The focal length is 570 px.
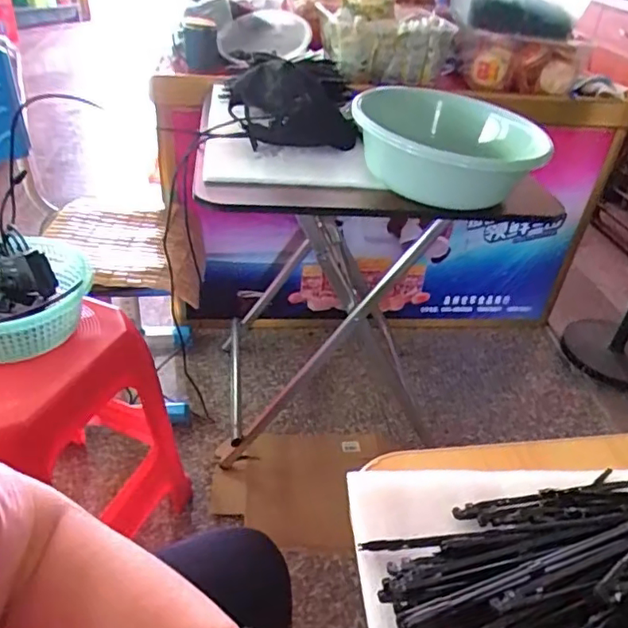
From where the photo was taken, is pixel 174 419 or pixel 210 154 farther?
pixel 174 419

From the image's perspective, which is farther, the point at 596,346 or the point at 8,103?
the point at 596,346

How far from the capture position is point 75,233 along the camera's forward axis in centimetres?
124.3

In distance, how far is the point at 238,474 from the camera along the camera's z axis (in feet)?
4.17

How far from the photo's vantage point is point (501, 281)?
66.43 inches

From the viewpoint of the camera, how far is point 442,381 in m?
1.56

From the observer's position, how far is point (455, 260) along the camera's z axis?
163.4 centimetres

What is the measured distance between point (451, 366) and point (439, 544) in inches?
51.11

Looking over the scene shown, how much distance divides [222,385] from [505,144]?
0.93 meters

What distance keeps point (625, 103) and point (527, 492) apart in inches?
55.65

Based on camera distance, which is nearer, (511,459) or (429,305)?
(511,459)

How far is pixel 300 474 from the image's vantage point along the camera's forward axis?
127.5 cm

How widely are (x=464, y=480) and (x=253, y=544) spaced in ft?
1.09

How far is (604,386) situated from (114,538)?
1640mm

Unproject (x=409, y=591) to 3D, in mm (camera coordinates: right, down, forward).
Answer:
(56, 163, 333)

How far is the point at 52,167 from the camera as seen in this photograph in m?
2.48

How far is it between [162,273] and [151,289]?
0.138 ft

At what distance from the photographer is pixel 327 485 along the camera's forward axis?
124.6cm

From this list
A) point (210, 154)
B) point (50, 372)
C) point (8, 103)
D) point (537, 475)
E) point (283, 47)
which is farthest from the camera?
point (283, 47)

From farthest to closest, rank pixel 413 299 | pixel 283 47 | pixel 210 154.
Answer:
pixel 413 299 > pixel 283 47 > pixel 210 154

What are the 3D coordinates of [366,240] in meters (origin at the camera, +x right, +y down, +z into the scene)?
(0.142, -0.200, 1.547)

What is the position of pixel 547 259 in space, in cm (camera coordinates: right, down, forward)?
(68.5, -16.0, 166.9)

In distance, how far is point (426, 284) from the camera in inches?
65.55
